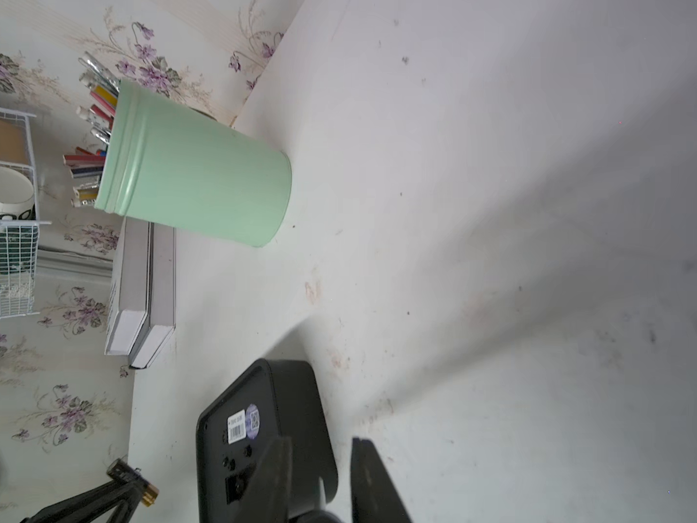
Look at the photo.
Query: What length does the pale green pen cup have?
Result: I'd put the pale green pen cup at 15.5 centimetres.
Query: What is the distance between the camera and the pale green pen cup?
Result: Approximately 27.8 centimetres.
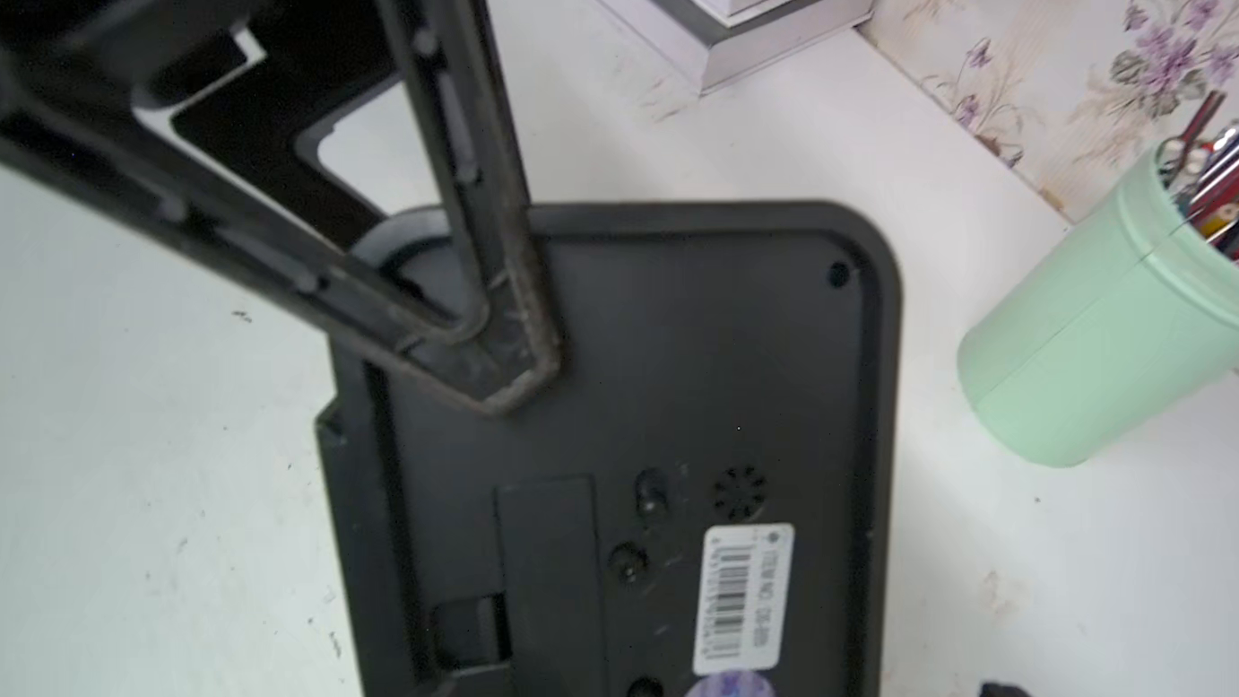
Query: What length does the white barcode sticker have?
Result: I'd put the white barcode sticker at 2.9 centimetres.
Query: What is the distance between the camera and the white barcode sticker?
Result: Approximately 11.8 centimetres.
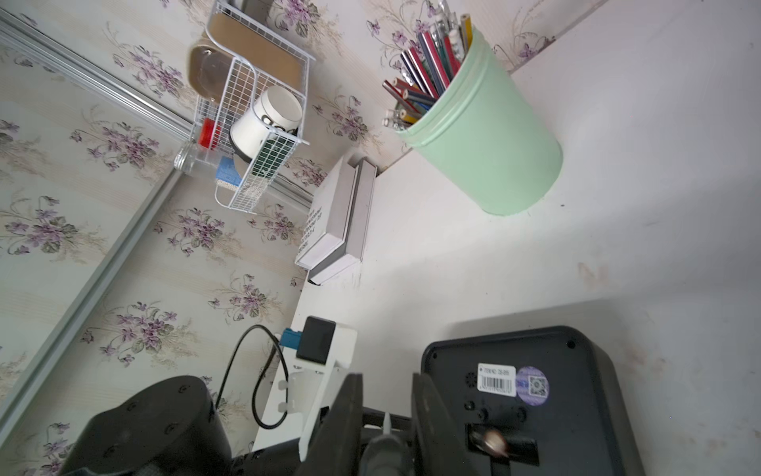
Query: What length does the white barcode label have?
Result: I'd put the white barcode label at 2.9 centimetres.
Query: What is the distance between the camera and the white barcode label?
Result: Approximately 21.1 centimetres.
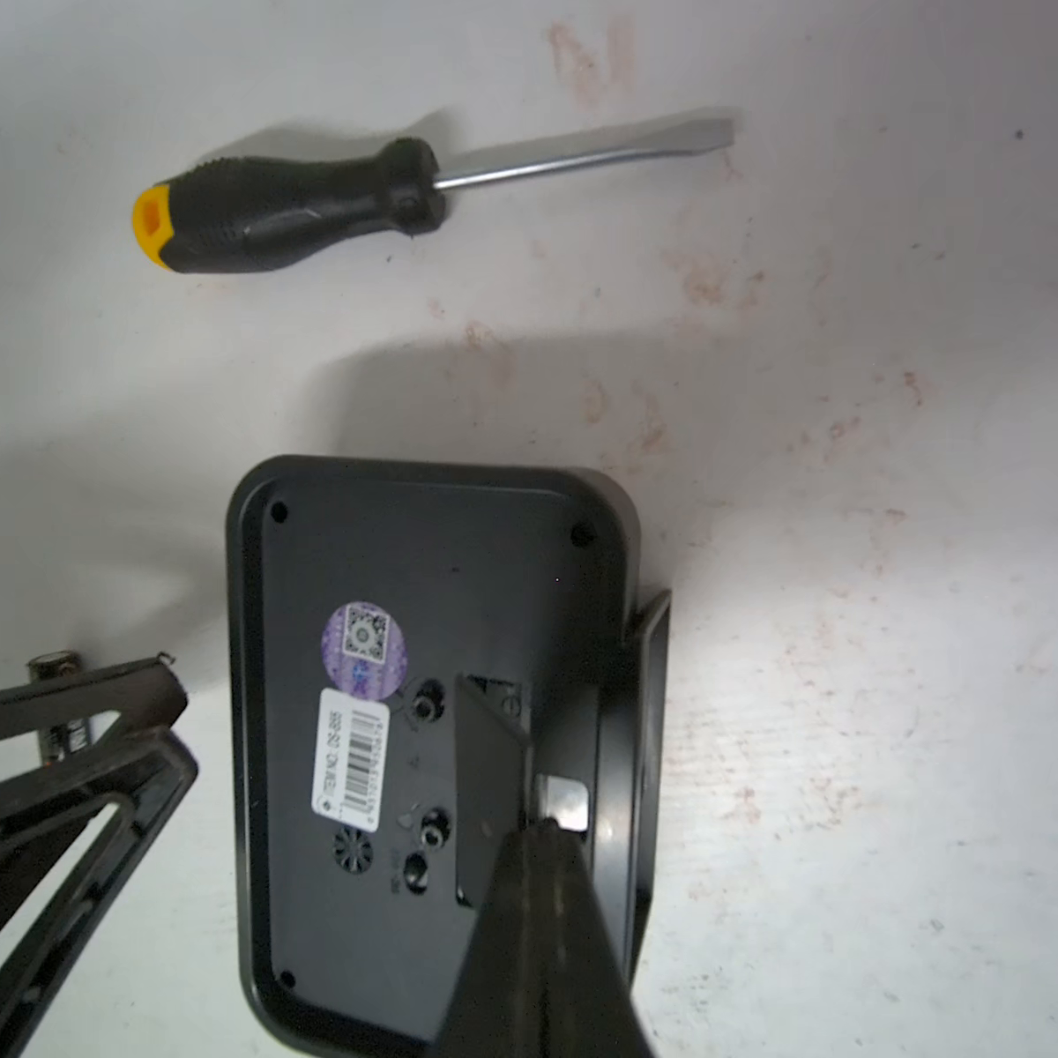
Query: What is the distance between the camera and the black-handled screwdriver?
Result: Approximately 15.3 centimetres.
